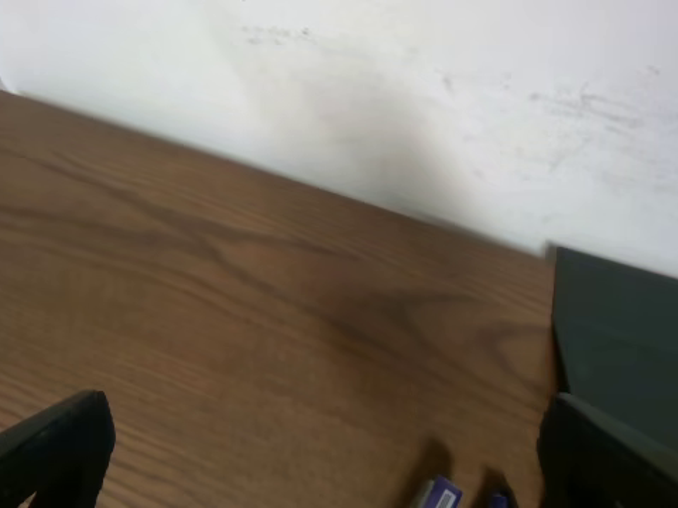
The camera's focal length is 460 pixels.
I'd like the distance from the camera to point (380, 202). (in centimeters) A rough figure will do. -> 51
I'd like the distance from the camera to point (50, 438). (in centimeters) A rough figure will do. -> 7
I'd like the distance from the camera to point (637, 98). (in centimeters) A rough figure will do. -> 34
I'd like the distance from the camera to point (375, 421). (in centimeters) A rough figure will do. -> 37
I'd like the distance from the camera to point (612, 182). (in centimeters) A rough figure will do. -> 40
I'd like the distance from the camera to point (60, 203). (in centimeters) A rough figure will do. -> 45
